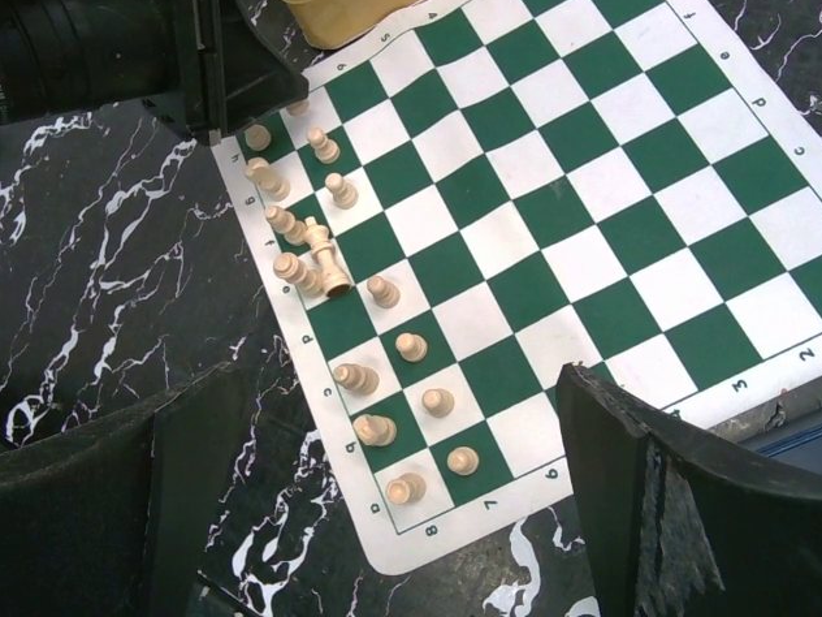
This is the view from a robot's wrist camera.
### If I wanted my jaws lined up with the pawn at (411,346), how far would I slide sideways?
right by 0.1 centimetres

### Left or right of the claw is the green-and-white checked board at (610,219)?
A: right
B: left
A

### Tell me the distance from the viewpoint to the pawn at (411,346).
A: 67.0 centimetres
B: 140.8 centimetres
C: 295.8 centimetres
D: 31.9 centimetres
D

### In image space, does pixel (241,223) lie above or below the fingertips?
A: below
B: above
B

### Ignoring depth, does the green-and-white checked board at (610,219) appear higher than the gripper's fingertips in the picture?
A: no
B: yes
B

